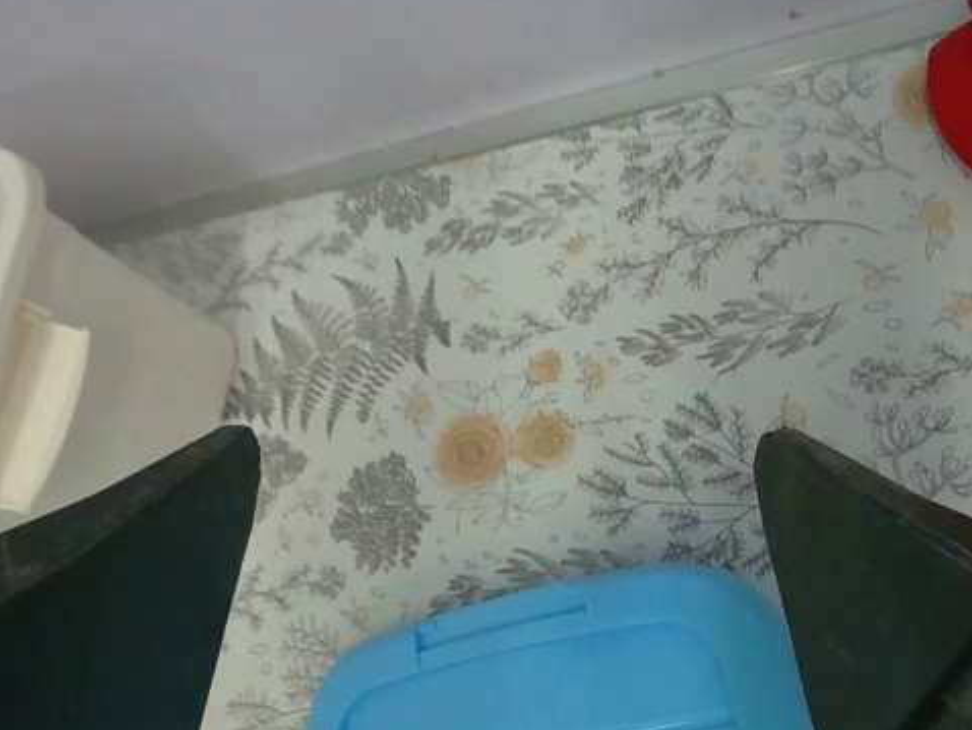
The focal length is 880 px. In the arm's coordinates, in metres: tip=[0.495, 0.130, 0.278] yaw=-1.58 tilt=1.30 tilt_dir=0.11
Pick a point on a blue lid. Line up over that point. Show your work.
Blue lid: at (588, 698)
Spot straight below the gripper: (737, 597)
Gap right in the image ≈ -0.066 m
Gap up in the image ≈ -0.036 m
Image right, in the arm's axes = (cos(yaw), sin(yaw)) = (cos(-1.58), sin(-1.58)) = (-0.009, -1.000)
Image up, in the arm's axes = (-sin(yaw), cos(yaw)) = (1.000, -0.009)
Move = gap right · image right + gap up · image up = -0.066 · (-0.009, -1.000) + (-0.036) · (1.000, -0.009) = (-0.035, 0.066) m
New position = tip + move = (0.495, 0.130) + (-0.035, 0.066) = (0.460, 0.196) m
Distance to move = √((-0.035)² + 0.066²) = 0.075 m
Already lined up (within 0.02 m)? 0.075 ≥ 0.02, so no
